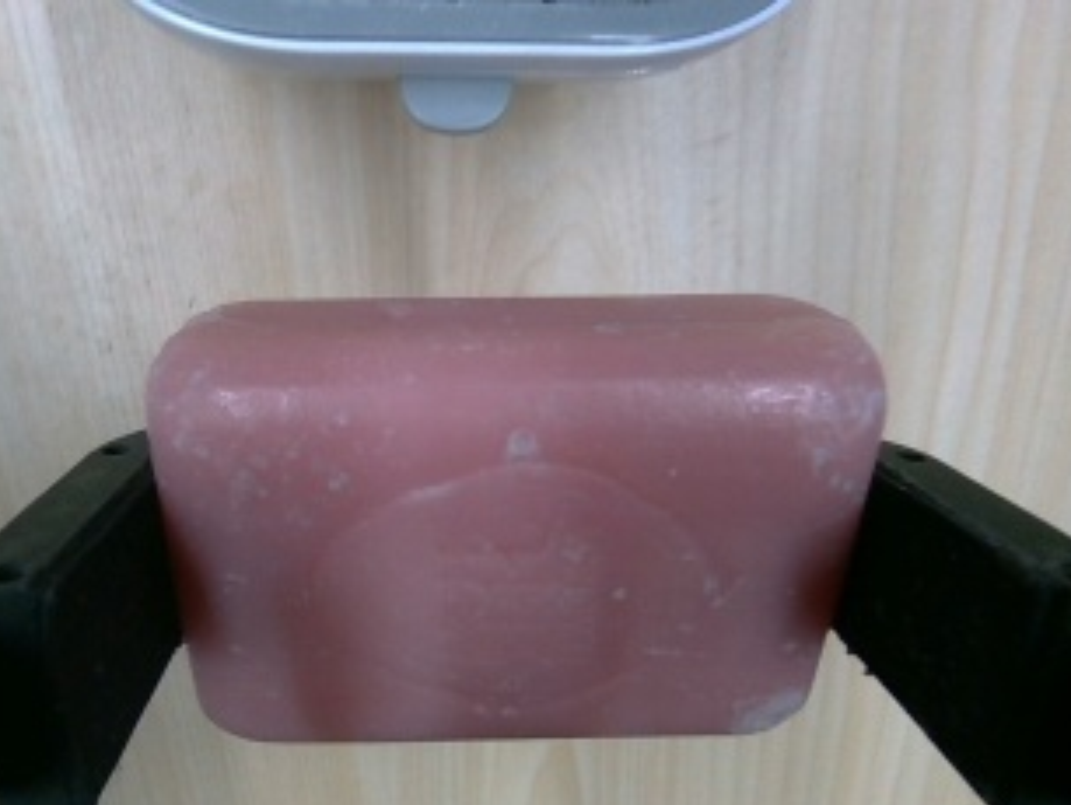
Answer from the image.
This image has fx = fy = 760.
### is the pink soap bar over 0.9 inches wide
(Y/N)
Y

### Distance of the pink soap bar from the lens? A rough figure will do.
about 3 inches

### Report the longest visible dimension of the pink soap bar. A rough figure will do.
about 3 inches

